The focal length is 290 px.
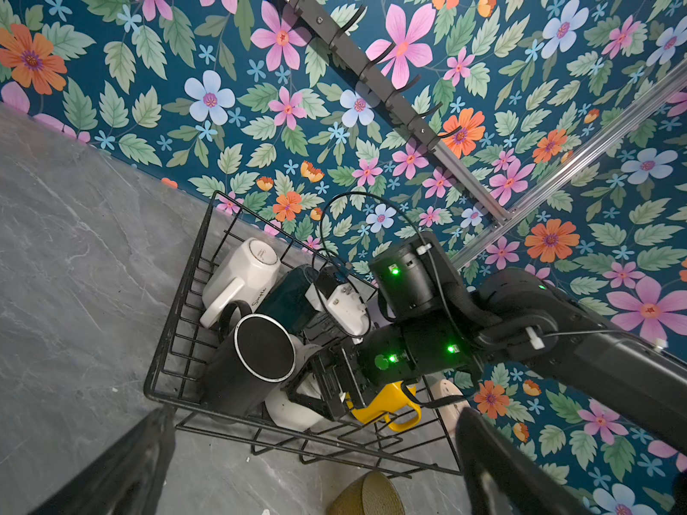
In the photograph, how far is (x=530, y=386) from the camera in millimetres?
780

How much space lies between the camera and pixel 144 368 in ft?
1.055

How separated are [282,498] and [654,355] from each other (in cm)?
38.4

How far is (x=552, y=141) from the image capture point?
81.1 cm

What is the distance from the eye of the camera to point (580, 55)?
2.231ft

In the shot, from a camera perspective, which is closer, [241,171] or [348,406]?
[348,406]

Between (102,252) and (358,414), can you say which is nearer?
(102,252)

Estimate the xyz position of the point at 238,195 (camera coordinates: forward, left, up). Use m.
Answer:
(0.658, 0.252, 0.136)

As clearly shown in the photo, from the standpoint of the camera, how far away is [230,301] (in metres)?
0.363

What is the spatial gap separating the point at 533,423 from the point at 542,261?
395 millimetres

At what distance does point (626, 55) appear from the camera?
2.339 ft

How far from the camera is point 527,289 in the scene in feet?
0.813

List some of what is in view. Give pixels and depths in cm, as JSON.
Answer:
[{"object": "amber tumbler", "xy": [363, 495], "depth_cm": 33.4}, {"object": "green mug", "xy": [285, 290], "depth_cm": 43.1}, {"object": "dish rack", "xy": [181, 290], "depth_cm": 28.5}]

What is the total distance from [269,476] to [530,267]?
84.1 centimetres

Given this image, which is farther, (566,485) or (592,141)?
(592,141)

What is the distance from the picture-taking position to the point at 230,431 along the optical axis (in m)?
0.347

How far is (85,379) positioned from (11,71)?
0.498m

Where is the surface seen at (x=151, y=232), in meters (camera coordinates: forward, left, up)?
(0.454, 0.325, 0.039)
